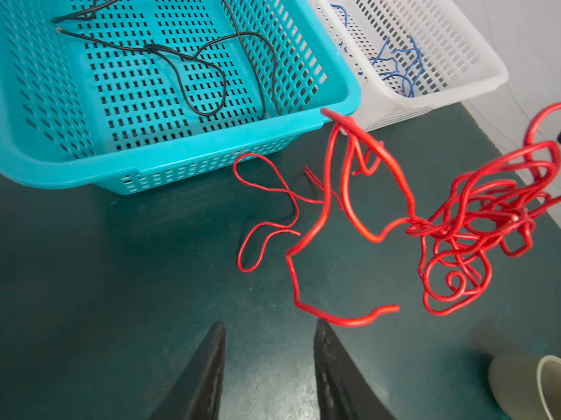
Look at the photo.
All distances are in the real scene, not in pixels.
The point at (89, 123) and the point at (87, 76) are 6.5 cm apart.
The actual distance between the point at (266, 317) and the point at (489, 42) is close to 61.7 cm.
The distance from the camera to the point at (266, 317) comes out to 22.5 cm.
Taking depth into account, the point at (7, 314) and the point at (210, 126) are 23.0 cm apart.
